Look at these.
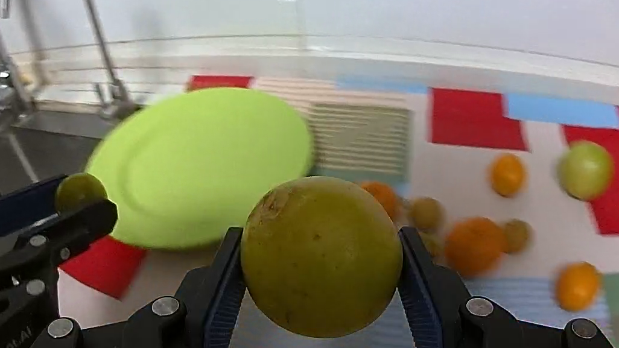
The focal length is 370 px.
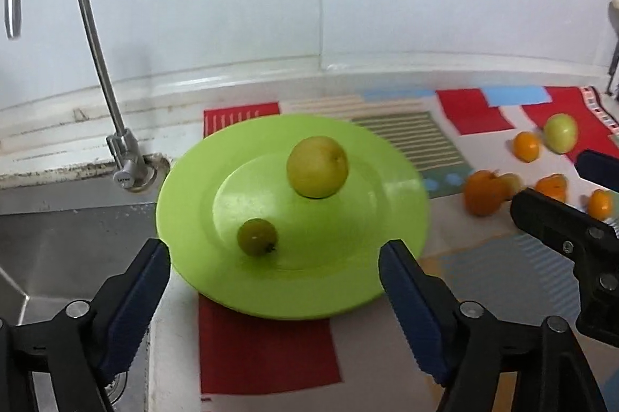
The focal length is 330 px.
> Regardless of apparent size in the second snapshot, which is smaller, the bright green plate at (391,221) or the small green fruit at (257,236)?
the small green fruit
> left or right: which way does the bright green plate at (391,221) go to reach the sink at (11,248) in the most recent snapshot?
left
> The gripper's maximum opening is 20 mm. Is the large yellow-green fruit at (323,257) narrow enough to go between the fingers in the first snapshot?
no
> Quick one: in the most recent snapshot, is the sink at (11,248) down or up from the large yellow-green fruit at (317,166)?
down
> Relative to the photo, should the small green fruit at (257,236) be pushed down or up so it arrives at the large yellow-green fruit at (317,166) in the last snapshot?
up
